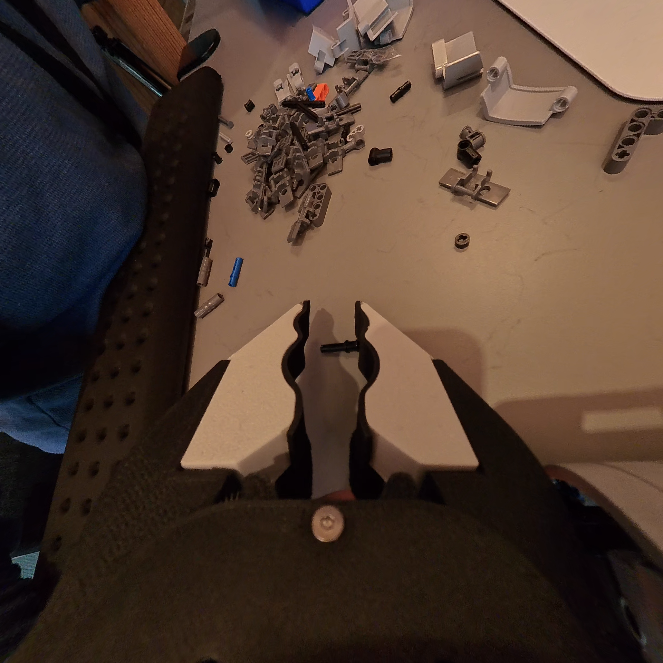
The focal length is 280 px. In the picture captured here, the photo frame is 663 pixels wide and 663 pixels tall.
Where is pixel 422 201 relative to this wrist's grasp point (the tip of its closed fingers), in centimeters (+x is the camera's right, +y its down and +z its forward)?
(5.6, -6.6, 2.0)

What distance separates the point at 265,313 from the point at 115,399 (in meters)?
0.121

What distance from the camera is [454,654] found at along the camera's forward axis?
0.037 meters

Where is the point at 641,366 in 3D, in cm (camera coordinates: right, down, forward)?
(12.3, 1.4, 11.0)

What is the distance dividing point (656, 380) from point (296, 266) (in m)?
0.187

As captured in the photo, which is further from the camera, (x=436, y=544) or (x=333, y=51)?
(x=333, y=51)

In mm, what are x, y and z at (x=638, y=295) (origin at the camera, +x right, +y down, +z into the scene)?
(130, -15, 117)

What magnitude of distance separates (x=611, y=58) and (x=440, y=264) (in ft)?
0.465

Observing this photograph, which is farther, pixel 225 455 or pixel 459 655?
pixel 225 455

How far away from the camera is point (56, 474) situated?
499 millimetres

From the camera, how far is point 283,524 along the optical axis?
49 mm

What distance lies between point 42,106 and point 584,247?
1.110 feet

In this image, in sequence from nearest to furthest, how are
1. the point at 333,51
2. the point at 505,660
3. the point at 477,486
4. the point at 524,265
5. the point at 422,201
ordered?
the point at 505,660 < the point at 477,486 < the point at 524,265 < the point at 422,201 < the point at 333,51

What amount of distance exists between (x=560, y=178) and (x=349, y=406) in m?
0.163

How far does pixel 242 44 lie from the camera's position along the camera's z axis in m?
0.337

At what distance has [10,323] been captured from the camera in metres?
0.196

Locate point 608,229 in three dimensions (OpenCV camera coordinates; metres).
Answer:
(0.129, -0.048, 0.129)

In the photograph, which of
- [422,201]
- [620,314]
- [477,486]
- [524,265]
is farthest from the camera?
[422,201]

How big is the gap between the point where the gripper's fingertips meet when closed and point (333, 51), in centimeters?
23.8

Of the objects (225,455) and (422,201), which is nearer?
(225,455)

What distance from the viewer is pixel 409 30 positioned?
226 millimetres

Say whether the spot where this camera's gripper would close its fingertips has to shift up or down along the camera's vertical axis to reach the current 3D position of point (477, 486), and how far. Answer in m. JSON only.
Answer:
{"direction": "down", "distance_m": 0.048}

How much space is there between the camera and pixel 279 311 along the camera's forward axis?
19.0 cm

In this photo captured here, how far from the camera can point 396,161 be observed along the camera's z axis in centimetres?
19.1

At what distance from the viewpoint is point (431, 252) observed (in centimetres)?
16.0

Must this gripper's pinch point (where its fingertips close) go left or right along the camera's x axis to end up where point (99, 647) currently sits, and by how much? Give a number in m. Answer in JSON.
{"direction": "left", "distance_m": 0.031}

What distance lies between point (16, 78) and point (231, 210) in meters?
0.141
